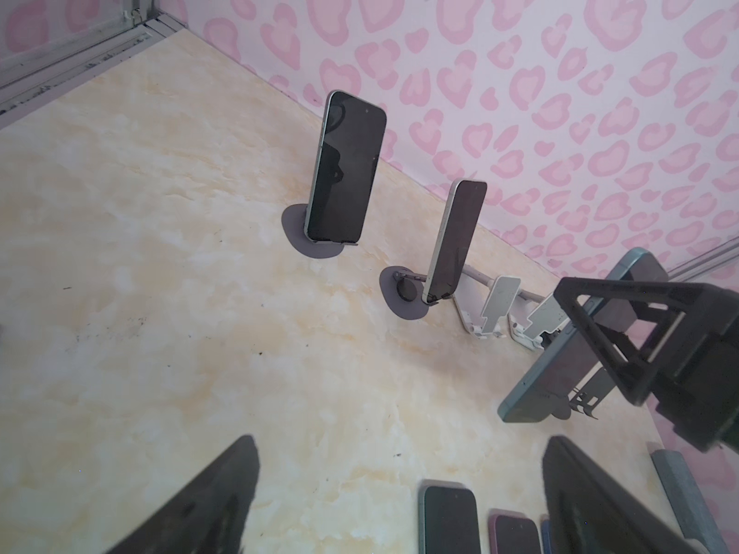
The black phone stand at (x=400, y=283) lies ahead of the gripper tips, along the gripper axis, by 33.4 cm.
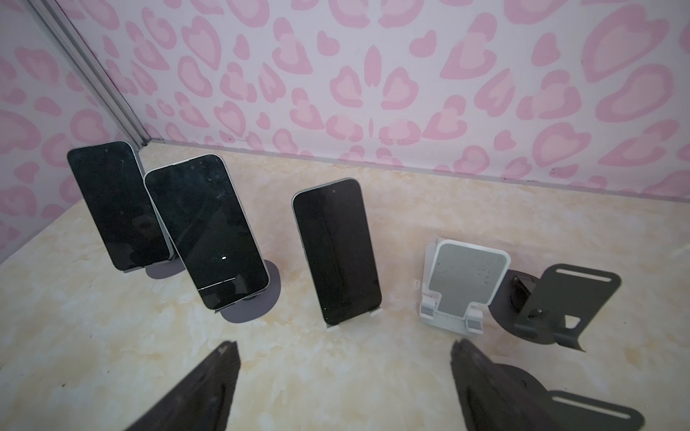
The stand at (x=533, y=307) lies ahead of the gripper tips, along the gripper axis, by 11.6 cm.
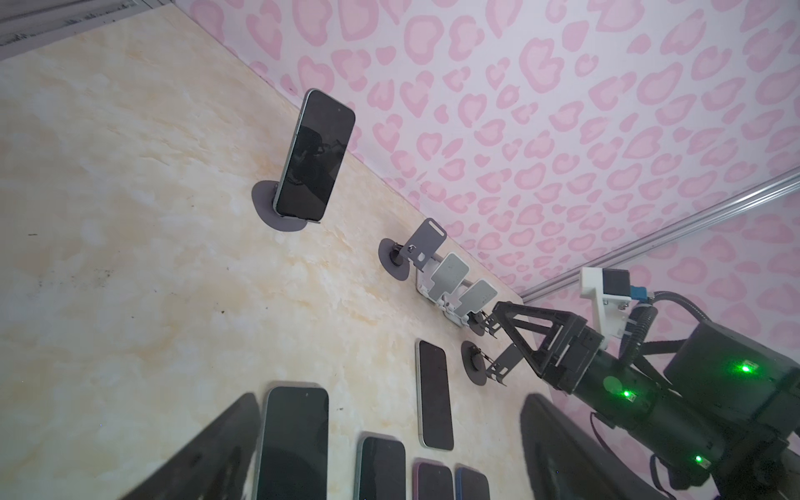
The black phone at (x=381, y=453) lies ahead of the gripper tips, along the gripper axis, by 13.2 cm.
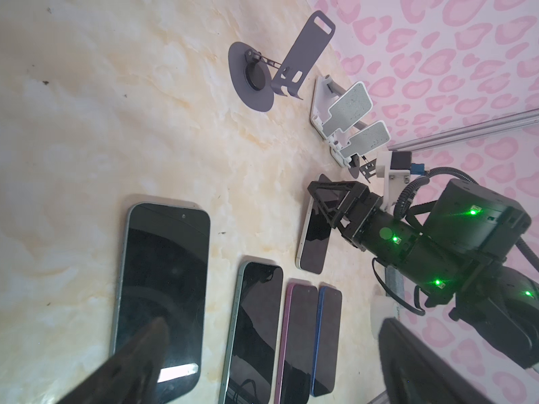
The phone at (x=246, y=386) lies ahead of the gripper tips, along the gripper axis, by 6.7 cm.
